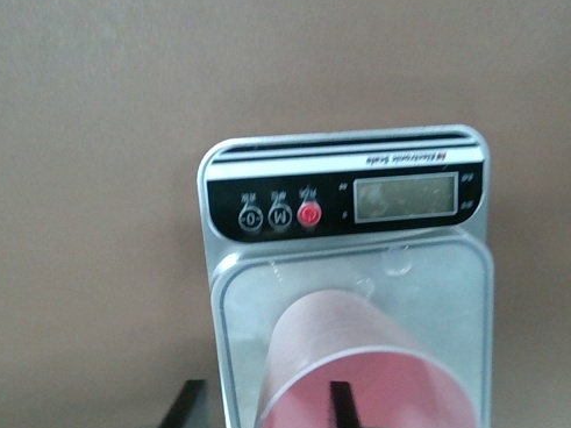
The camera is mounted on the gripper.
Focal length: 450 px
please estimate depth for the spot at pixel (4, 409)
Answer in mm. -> 249 mm
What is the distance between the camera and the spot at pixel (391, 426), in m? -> 0.188 m
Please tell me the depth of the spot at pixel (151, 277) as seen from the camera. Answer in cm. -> 24.1 cm
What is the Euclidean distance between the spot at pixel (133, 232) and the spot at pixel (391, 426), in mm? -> 156 mm
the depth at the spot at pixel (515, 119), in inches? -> 9.5 in
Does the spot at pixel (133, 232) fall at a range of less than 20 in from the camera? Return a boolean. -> true
